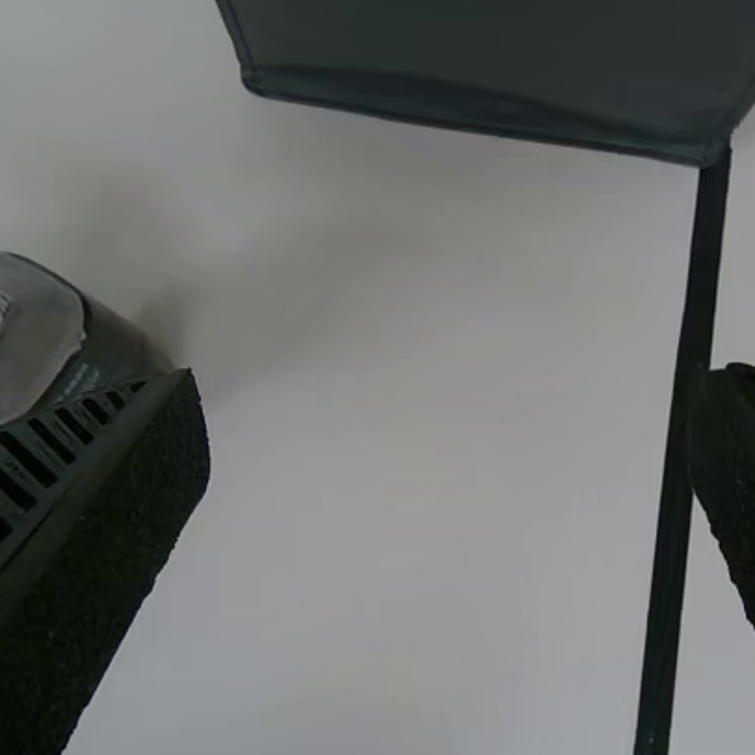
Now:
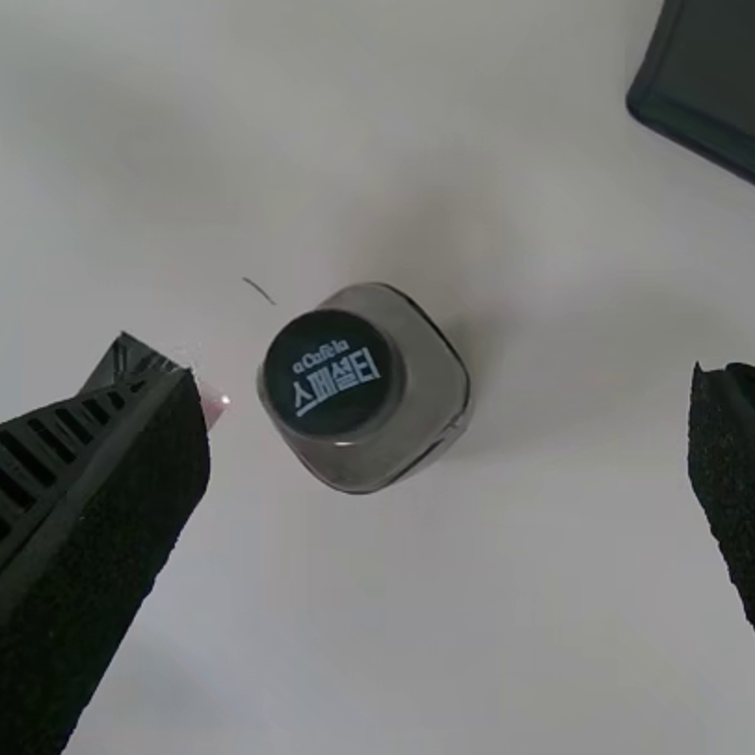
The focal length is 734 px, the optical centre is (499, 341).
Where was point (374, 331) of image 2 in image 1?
out of view
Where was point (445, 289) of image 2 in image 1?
[124, 282]
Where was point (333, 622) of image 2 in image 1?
hidden
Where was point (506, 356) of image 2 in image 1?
[195, 320]
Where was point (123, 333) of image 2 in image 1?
out of view
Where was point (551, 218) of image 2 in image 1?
[203, 195]
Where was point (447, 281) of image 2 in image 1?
[124, 276]
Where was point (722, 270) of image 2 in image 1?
[363, 192]
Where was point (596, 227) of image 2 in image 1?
[244, 191]
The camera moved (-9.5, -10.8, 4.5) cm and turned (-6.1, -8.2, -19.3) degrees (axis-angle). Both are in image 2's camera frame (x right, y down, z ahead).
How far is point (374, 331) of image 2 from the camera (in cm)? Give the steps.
Match in image 1: out of view, so can't triangulate
Depth by eye: about 21.3 cm
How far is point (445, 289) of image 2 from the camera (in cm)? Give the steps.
Match in image 1: (124, 282)
Lens distortion: small
Without the rotation = (124, 282) rotated by (6.1, 8.2, 19.3) degrees = (291, 109)
Shift in y = 109 - 289 = -180 px
Pixels from centre = 109 - 341 = -232 px
Depth = (focal length * move down - pixels from centre * move ahead) / shift = (734 * (-10.8) - (-232) * 4.5) / (-180) = (-7927.2 - (-1044)) / (-180) = -6883.2 / (-180) = 38.2 cm
